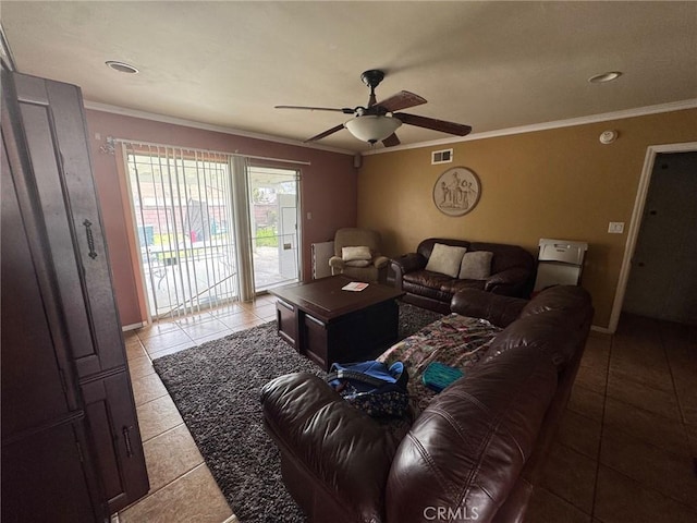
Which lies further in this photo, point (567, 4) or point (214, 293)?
point (214, 293)

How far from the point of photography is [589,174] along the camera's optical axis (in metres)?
3.02

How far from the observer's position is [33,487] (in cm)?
98

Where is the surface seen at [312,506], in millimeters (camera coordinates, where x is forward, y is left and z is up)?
(1075, 143, -956)

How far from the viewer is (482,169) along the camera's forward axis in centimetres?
377

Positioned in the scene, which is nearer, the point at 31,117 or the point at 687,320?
the point at 31,117

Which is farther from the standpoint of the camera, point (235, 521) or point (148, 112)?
point (148, 112)

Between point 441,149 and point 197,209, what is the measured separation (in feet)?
11.5

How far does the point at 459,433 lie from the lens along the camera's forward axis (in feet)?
2.22

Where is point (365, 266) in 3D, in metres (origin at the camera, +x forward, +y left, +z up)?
(4.25, -0.26, -0.08)

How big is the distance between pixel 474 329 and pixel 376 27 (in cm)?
201

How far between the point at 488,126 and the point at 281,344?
3517mm

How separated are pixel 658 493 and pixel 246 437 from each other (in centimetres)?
223

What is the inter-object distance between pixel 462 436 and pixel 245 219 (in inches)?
147

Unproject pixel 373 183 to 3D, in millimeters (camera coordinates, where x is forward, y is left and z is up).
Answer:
(5113, -456, 1448)

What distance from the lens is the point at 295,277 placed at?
483 cm

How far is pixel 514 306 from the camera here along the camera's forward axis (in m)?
2.13

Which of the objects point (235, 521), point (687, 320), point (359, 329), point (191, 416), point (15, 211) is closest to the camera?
point (15, 211)

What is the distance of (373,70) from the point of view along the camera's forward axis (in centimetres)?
193

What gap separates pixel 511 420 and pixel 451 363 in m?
1.02

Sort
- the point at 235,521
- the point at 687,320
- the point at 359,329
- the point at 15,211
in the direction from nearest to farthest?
the point at 15,211
the point at 235,521
the point at 359,329
the point at 687,320

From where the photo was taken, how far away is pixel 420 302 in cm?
364

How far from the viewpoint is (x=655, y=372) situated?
2.37m
